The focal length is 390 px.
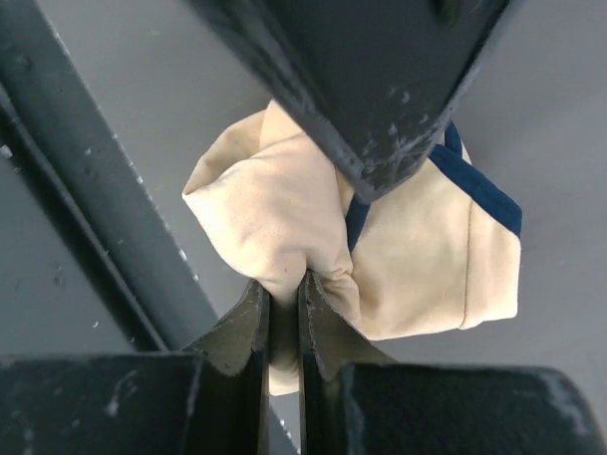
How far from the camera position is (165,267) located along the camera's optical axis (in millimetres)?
172

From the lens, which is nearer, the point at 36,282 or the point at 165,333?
the point at 36,282

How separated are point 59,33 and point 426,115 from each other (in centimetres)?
13.9

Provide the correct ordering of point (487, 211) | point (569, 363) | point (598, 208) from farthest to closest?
point (569, 363) → point (598, 208) → point (487, 211)

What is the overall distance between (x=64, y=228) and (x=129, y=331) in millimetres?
52

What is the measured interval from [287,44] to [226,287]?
13.3 cm

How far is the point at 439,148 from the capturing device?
13.3cm

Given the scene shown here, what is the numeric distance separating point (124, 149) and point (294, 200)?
0.250 feet

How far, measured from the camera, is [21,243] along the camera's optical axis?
0.514 ft

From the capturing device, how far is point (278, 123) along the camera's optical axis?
131mm

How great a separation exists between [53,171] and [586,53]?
21.7 centimetres

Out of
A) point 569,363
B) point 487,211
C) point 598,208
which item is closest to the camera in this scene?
point 487,211

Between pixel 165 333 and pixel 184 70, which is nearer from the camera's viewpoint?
pixel 184 70

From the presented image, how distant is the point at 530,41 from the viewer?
0.14 m

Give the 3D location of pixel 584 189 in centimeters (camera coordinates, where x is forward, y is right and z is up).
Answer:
(15.8, 11.4, 1.5)

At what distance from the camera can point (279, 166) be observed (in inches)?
4.52

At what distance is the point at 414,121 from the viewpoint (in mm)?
64

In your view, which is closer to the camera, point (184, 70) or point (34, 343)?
point (184, 70)

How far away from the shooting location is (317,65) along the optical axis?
0.159 feet

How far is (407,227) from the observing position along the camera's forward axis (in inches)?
5.73

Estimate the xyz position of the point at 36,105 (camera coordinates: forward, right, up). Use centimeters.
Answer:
(15.9, -11.1, 5.1)

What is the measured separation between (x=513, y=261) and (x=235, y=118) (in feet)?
0.37

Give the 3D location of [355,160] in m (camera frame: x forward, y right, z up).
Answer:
(0.066, 0.009, 0.011)
